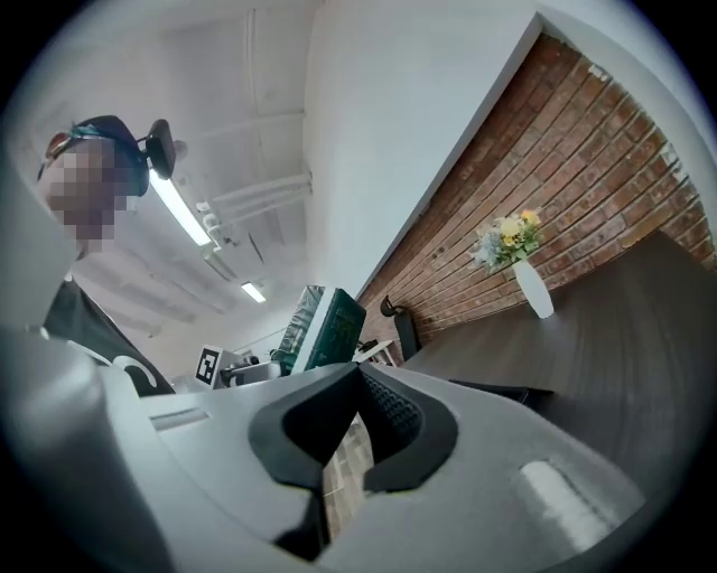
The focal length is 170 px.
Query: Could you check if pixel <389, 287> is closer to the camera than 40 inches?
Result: no
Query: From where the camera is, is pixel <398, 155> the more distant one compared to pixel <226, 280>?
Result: no
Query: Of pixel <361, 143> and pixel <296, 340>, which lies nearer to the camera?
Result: pixel <296, 340>
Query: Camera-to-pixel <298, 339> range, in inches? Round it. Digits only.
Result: 8
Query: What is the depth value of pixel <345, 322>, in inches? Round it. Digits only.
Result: 9
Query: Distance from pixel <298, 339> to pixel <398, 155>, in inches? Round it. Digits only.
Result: 35
